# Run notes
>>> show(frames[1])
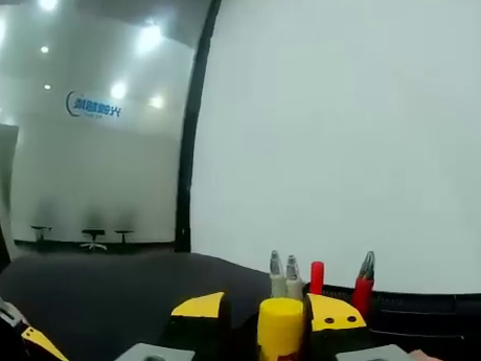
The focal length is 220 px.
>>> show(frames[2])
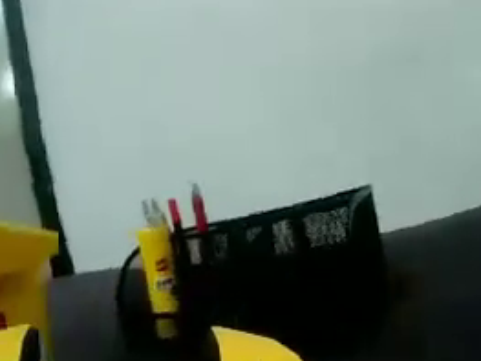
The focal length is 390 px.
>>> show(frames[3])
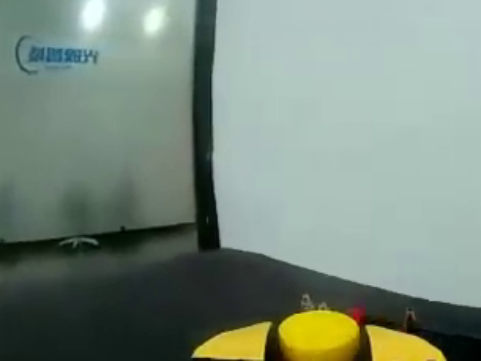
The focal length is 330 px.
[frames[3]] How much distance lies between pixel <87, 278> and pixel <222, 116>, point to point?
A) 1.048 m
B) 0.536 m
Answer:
B) 0.536 m
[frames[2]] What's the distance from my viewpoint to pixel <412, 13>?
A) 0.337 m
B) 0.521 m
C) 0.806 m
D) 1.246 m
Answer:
B) 0.521 m
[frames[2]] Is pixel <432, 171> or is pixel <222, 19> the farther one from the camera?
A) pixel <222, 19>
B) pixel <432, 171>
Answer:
A) pixel <222, 19>
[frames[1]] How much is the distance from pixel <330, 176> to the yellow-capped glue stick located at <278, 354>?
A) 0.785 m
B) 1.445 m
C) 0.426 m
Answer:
C) 0.426 m
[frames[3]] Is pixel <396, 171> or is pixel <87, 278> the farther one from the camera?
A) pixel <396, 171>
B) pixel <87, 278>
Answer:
B) pixel <87, 278>
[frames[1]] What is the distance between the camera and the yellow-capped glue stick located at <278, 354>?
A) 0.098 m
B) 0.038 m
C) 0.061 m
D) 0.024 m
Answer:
A) 0.098 m
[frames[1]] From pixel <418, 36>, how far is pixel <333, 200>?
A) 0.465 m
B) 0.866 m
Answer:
A) 0.465 m
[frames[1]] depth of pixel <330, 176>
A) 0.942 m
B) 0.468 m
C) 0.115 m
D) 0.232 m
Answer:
B) 0.468 m
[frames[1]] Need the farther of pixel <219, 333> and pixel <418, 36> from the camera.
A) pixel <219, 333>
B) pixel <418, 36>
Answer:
B) pixel <418, 36>
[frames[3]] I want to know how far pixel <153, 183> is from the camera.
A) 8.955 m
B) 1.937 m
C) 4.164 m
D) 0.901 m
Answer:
D) 0.901 m
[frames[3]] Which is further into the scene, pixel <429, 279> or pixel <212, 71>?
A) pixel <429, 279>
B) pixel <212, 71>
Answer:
B) pixel <212, 71>
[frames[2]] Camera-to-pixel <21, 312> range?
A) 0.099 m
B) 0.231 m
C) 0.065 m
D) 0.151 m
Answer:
D) 0.151 m
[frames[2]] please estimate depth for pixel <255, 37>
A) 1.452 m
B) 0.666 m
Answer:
B) 0.666 m
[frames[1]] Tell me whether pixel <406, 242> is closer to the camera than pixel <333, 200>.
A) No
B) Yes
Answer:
B) Yes
